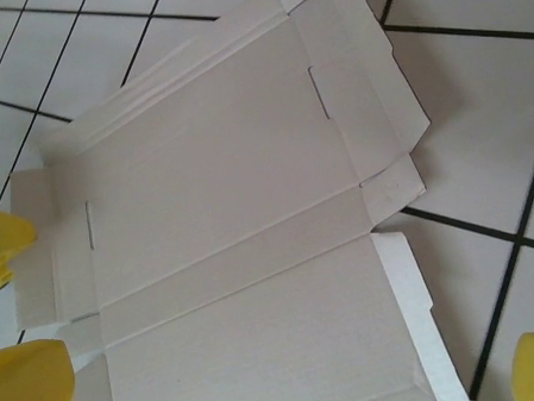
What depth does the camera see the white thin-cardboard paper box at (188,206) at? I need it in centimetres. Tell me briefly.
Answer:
30.5 cm.
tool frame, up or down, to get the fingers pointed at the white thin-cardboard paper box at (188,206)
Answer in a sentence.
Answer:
It's down.
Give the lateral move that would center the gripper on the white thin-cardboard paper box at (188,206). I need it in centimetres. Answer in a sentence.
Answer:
My estimate is 6.2 cm to the left.
